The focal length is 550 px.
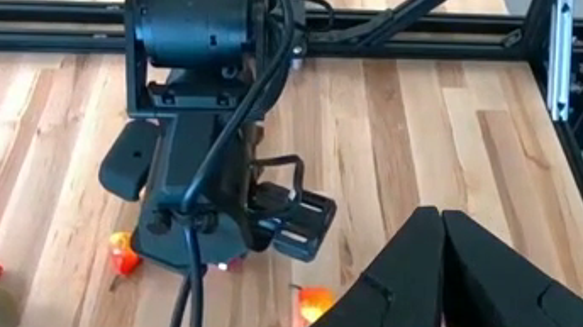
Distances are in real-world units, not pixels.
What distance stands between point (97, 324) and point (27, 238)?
0.114 meters

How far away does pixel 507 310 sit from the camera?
2.51 inches

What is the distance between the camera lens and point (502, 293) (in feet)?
0.223

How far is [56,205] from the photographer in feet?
1.856

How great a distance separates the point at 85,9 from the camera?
723mm

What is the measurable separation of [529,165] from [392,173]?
0.160 meters

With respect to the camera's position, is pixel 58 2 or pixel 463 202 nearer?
pixel 463 202

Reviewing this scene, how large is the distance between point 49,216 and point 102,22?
0.275 metres

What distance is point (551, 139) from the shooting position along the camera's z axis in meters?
0.612

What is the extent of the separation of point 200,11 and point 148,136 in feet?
0.593

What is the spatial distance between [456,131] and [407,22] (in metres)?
0.148

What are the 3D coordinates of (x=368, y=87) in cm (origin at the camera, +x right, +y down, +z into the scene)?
(9.6, -9.4, 66.7)

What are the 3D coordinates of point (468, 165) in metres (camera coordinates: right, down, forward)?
(0.198, 0.002, 0.590)

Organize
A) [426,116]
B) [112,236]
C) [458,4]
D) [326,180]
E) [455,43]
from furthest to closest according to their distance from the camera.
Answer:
1. [458,4]
2. [455,43]
3. [426,116]
4. [326,180]
5. [112,236]

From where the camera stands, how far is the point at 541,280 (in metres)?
0.071

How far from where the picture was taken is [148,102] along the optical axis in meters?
0.333

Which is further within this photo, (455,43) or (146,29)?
(455,43)

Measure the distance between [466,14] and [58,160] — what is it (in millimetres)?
528

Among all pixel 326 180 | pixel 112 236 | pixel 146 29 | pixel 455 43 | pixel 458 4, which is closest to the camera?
pixel 146 29

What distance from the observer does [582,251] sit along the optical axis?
520mm

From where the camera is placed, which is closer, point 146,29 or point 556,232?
point 146,29

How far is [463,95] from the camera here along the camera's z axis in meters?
0.656

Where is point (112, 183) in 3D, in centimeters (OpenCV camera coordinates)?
(-13.4, 1.5, 45.2)
